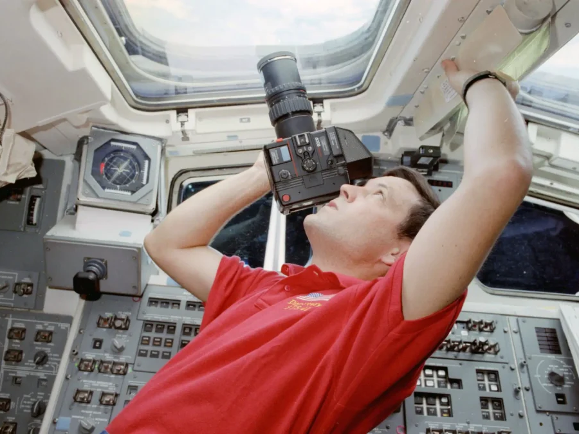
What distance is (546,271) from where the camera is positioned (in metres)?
3.27

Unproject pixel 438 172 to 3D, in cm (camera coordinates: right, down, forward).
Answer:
(85, -25, 291)

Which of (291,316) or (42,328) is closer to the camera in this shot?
(291,316)

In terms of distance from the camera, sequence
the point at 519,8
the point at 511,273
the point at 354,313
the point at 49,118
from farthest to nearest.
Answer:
the point at 511,273 → the point at 49,118 → the point at 519,8 → the point at 354,313

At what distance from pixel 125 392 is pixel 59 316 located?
2.18 ft

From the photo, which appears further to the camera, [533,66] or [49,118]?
[49,118]

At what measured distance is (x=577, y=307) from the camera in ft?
8.79

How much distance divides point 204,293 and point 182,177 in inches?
54.0

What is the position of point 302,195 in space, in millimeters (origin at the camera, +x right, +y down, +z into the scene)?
(46, -74, 1782)

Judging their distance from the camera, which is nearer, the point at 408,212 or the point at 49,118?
the point at 408,212

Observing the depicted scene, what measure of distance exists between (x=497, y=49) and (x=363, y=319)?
1.06 meters

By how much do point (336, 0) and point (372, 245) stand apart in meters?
1.07

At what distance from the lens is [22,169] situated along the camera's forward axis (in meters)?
2.39

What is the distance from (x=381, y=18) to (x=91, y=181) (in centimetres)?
161

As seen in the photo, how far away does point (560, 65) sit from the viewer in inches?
84.3

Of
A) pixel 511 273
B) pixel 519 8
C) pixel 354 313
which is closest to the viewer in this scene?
pixel 354 313

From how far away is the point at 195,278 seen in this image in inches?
73.6

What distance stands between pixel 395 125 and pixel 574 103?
83cm

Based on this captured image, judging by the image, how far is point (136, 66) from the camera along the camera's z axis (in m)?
2.47

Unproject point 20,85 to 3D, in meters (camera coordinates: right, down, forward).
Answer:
(-1.11, -0.54, 2.08)

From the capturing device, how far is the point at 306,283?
165cm

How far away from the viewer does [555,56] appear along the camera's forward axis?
205cm

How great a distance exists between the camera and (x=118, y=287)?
2.39 meters
